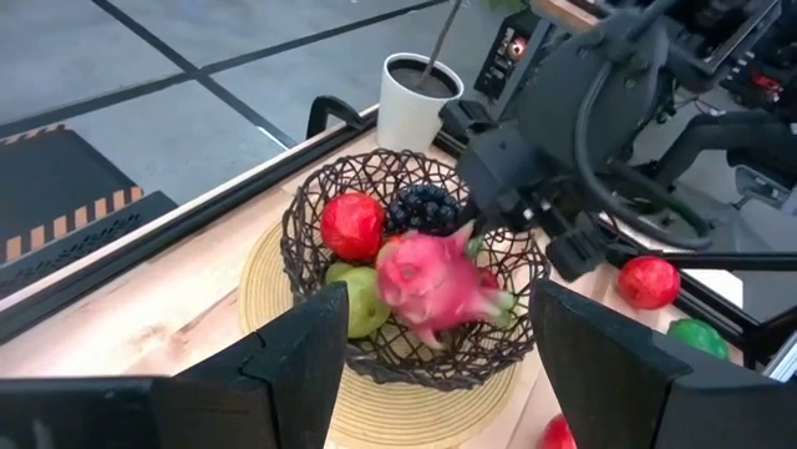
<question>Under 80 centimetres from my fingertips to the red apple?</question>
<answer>Yes</answer>
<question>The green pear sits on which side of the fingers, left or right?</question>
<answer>Left</answer>
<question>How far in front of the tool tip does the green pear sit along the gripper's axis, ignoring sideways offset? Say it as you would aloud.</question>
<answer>Twenty-seven centimetres</answer>
